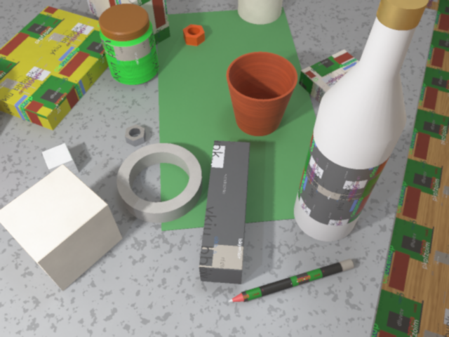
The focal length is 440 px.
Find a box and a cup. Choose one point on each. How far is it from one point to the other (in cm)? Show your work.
Box: at (62, 225), depth ≈ 44.6 cm
Cup: at (262, 85), depth ≈ 62.5 cm
Gap in the image plane ≈ 28.1 cm
Depth gap = 62.5 - 44.6 = 17.9 cm
Distance = sqrt(gap in the image plane^2 + depth gap^2) = sqrt(28.1^2 + 17.9^2) = 33.3 cm
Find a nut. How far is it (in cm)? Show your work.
Position in the image: (193, 35)
Edge pixels: (183, 35), (204, 35)
Apparent size = 204 - 183 = 21 px
Physical size ≈ 3.4 cm
Distance = focal length * physical size / apparent size = 440 * 3.4 / 21 = 71.2 cm
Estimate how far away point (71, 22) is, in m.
0.719
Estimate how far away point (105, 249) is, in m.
0.510
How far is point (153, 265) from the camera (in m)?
0.507
